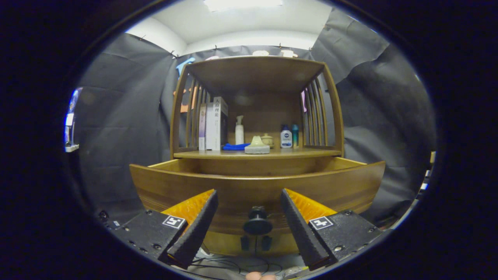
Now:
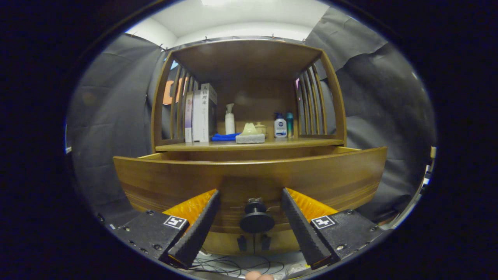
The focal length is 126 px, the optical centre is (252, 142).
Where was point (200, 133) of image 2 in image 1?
[213, 143]
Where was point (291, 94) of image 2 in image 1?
[297, 106]
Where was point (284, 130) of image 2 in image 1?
[289, 141]
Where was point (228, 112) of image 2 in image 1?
[238, 123]
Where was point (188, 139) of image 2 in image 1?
[202, 148]
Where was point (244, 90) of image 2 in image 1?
[253, 102]
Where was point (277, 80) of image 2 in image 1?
[284, 93]
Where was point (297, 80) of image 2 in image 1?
[302, 92]
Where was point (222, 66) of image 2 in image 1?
[233, 80]
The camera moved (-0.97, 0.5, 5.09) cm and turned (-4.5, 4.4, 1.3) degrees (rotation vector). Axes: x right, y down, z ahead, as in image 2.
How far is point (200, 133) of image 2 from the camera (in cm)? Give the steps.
Match in image 1: (213, 143)
Lens distortion: small
With the camera's turn undone = (213, 143) rotated by (4.5, -4.4, -1.3) degrees = (202, 134)
Shift in x = 202 - 200 = 2 px, too small to triangulate
Depth: about 45.4 cm
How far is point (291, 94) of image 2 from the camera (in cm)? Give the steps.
Match in image 1: (297, 106)
Lens distortion: too large to triangulate
Depth: about 62.2 cm
